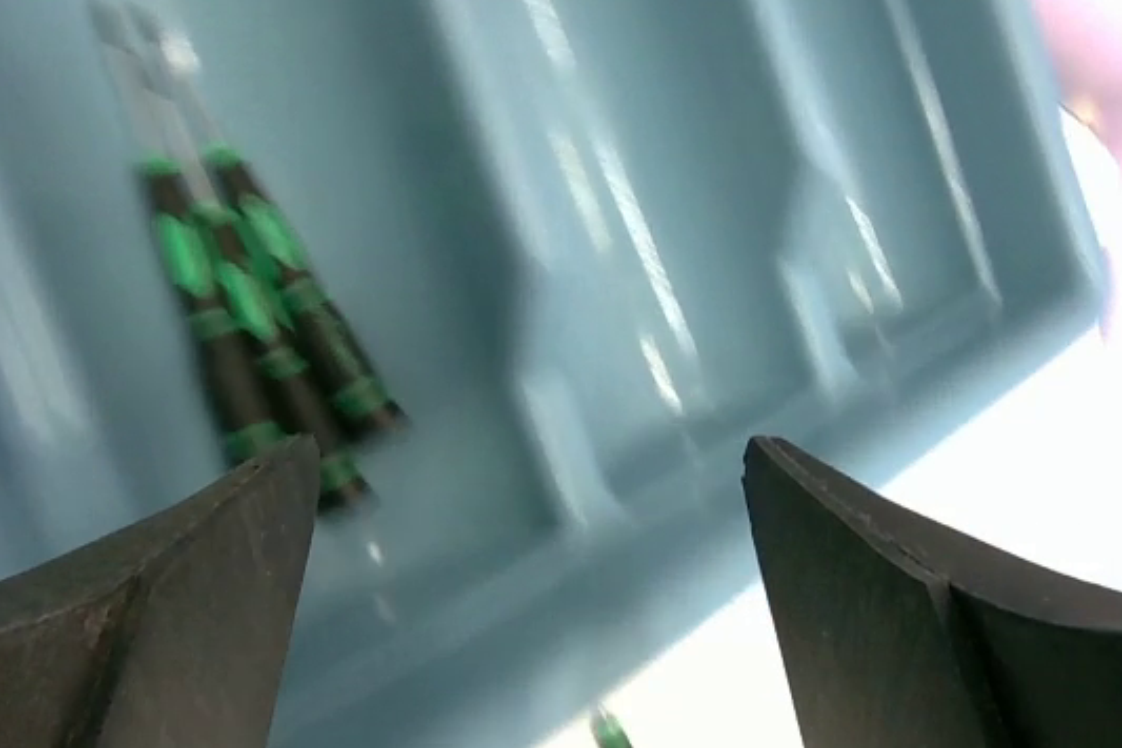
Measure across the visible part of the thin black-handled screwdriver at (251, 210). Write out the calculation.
Real span: about 14.5 cm
Edge pixels: (136, 9), (379, 431)
Apparent span = sqrt((379 - 136)^2 + (431 - 9)^2) = 487 px
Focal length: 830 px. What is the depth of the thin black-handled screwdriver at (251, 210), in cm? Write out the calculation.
Depth = focal length * real span / apparent span = 830 * 14.5 / 487 = 24.7 cm
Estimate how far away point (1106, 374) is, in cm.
50.1
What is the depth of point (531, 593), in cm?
21.4
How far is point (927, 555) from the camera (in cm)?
8.9
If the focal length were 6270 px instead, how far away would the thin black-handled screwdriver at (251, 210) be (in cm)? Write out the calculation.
Depth = focal length * real span / apparent span = 6270 * 14.5 / 487 = 186.7 cm
